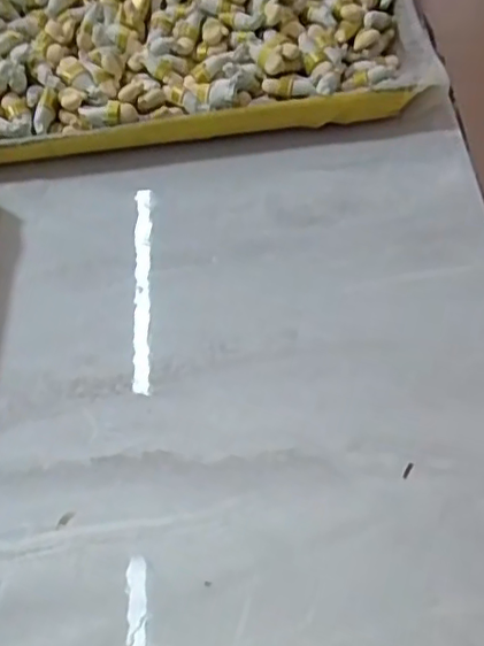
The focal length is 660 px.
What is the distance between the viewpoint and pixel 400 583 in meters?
0.169

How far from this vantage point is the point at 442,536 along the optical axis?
17.5 cm

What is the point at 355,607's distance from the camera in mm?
166

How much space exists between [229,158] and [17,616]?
0.172m

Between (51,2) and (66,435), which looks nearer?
(66,435)

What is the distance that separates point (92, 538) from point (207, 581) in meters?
0.034

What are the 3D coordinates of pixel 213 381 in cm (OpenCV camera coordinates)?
(-0.9, 1.8, 20.2)

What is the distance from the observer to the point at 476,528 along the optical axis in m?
0.176

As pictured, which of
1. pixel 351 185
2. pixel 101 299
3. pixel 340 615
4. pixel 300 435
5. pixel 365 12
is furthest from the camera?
pixel 365 12

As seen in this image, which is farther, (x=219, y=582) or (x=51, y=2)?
(x=51, y=2)

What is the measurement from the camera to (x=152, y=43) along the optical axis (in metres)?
0.264

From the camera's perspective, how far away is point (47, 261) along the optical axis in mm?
229

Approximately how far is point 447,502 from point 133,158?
16.3 cm

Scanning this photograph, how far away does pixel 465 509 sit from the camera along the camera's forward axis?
0.586ft

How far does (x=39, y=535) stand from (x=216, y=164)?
0.480ft

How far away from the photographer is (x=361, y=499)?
18.1 centimetres

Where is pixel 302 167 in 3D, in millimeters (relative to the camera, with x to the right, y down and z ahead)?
(22, -56, 249)

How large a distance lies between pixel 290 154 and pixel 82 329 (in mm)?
102

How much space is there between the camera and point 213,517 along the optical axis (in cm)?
17.9

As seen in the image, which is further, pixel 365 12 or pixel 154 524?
pixel 365 12

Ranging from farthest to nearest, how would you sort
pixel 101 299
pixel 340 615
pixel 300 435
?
pixel 101 299, pixel 300 435, pixel 340 615

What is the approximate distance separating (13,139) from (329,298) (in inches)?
5.02

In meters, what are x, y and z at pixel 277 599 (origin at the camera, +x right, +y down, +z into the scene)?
(0.009, 0.071, 0.167)
